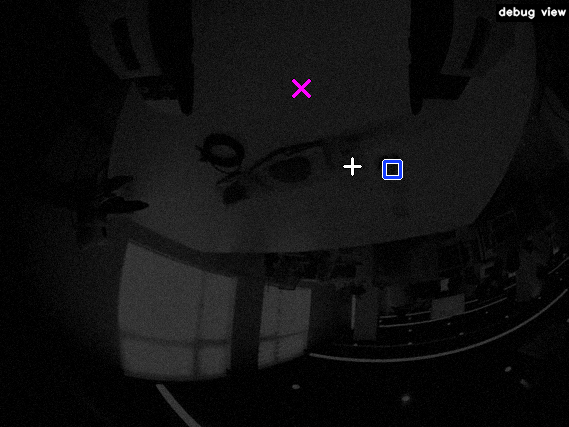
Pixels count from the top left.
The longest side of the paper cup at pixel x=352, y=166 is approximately 9.5 cm.
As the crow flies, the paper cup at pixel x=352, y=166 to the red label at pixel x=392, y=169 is 7.3 cm.
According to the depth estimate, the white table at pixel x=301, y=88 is 26.4 cm from the camera.
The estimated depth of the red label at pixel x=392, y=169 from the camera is 28.5 cm.
